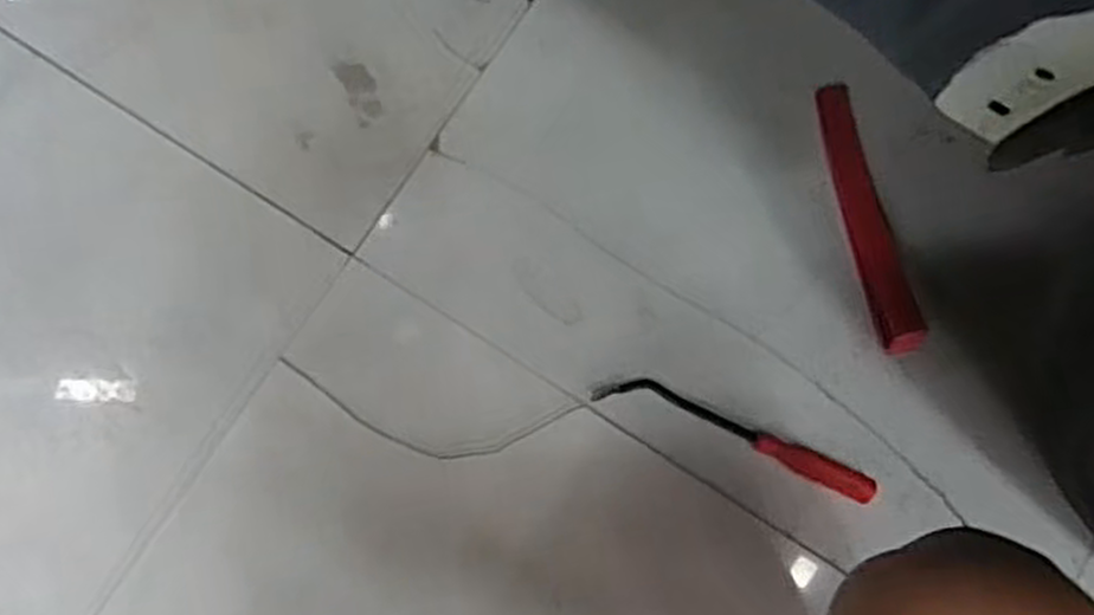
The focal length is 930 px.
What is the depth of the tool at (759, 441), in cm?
71.3
